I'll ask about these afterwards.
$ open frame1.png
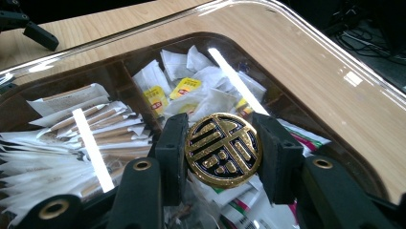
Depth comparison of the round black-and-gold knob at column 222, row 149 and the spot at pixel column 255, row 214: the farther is the spot at pixel column 255, row 214.
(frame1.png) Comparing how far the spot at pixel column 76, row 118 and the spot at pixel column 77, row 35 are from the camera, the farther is the spot at pixel column 77, row 35.
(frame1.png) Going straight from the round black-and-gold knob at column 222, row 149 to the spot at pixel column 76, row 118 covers 6.7 in.
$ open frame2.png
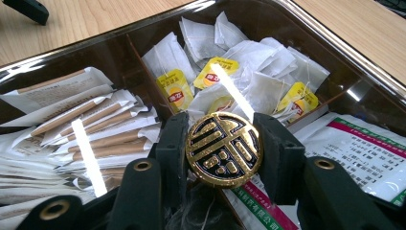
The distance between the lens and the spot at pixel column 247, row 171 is 3.3 in.
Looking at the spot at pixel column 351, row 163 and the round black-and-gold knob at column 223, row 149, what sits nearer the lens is the round black-and-gold knob at column 223, row 149.
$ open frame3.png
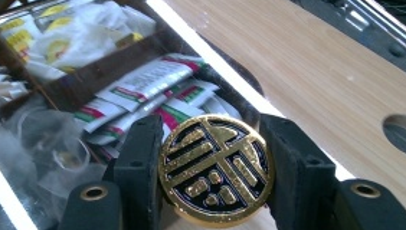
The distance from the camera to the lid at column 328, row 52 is 14.6 in.
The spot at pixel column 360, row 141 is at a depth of 11.6 in.
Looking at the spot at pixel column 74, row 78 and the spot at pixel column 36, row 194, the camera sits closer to the spot at pixel column 36, row 194.
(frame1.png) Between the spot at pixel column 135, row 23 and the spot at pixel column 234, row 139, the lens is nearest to the spot at pixel column 234, row 139.
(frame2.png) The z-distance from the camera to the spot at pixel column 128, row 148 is 5.1 in.
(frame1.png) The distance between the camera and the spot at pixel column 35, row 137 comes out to 7.3 in.
